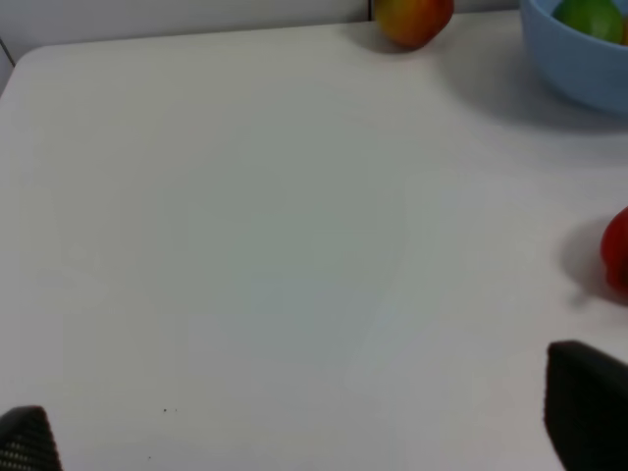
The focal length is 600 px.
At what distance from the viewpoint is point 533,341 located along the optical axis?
1.223 feet

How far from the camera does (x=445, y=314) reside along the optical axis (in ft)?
1.278

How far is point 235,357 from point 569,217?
259 millimetres

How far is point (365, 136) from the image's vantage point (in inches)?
20.00

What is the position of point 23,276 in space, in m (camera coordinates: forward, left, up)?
(0.432, 0.208, -0.032)

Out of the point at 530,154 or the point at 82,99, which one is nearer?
the point at 530,154

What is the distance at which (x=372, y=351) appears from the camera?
1.230 feet

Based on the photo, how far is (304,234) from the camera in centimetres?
44.1

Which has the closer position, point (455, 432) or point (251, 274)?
point (455, 432)

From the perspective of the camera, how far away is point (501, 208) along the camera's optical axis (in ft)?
1.464

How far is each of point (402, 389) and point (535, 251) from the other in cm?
14.3

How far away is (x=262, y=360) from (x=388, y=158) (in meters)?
0.204

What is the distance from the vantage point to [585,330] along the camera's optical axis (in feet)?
1.235

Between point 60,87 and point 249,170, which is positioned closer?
point 249,170

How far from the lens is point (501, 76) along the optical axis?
0.552 metres

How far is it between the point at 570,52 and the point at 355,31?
0.229 meters

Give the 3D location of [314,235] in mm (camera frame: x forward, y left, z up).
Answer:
(440, -1, -2)

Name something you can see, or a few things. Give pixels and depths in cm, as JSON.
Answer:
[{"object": "pomegranate", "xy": [412, 18], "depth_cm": 55.0}, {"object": "bowl", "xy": [574, 59], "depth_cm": 46.2}]
